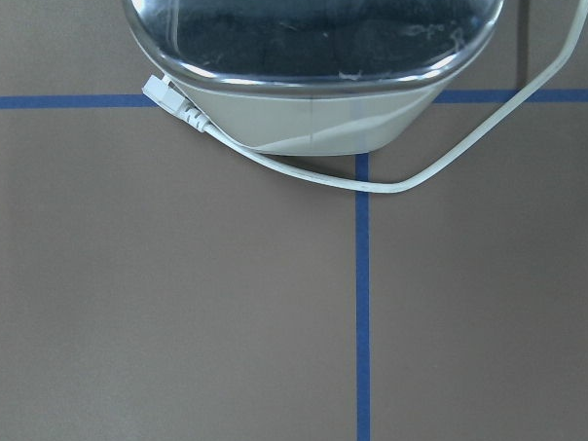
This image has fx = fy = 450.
Along the camera's viewing axis, the spot at (71, 110) is 362 millimeters out.
Along the camera's viewing axis, the spot at (55, 169) is 362 millimeters out.
Along the camera's viewing axis, the spot at (243, 0) is 172 millimeters out.
Along the camera's viewing axis, the spot at (146, 260) is 358 millimeters out.
Along the camera's viewing axis, the spot at (369, 437) is 349 millimeters out.
Along the camera's viewing axis, the spot at (64, 83) is 363 millimeters out.
From the look of it, the spot at (310, 303) is 352 millimeters from the camera.
